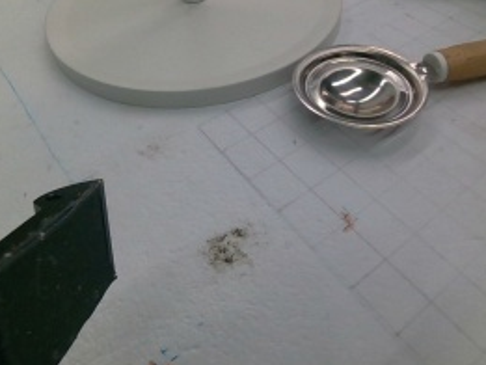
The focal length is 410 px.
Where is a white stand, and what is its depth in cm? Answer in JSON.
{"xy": [157, 51], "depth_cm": 25.2}
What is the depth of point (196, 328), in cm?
15.6
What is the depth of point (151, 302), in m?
0.163
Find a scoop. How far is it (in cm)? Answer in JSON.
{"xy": [360, 86], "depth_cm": 22.3}
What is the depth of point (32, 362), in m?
0.063
